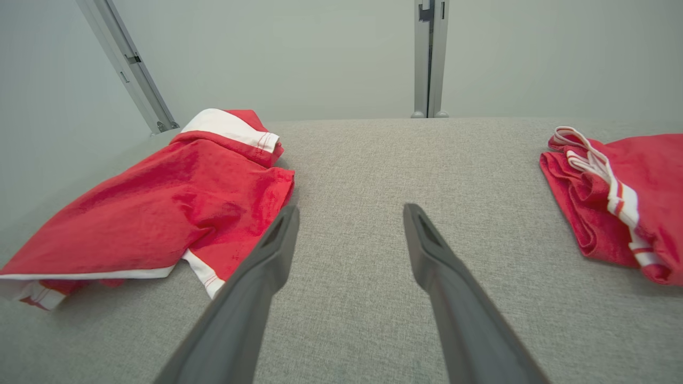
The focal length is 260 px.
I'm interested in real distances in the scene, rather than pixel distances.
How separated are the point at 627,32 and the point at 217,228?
2.873ft

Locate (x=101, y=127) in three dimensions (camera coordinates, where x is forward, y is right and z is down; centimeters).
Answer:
(80.1, -75.1, -19.7)

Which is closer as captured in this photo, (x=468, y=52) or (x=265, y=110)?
(x=468, y=52)

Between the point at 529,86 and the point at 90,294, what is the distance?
35.39 inches

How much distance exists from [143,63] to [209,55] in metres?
0.312

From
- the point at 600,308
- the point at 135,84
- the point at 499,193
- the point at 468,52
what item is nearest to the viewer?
the point at 600,308

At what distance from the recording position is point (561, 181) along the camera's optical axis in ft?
0.801

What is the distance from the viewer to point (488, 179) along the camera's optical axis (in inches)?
10.56

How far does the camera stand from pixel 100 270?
0.676 feet

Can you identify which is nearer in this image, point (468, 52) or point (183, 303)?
point (183, 303)

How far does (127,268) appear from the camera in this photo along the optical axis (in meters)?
0.216

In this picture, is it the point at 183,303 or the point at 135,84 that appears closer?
the point at 183,303

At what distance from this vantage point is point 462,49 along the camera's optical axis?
2.112 ft

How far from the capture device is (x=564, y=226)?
0.210 metres

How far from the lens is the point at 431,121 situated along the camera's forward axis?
1.380 feet

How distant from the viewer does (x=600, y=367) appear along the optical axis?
5.46 inches

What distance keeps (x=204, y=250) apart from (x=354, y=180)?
166mm

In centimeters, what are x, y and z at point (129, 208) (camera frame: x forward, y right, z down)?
(23.1, -18.8, 1.6)

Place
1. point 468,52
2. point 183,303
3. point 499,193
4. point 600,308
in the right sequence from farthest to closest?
1. point 468,52
2. point 499,193
3. point 183,303
4. point 600,308

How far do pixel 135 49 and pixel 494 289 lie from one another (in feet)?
4.149

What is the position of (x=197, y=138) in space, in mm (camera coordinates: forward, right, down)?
(274, -150, -55)

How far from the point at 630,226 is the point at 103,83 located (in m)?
1.192

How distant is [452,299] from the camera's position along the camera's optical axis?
0.070 m
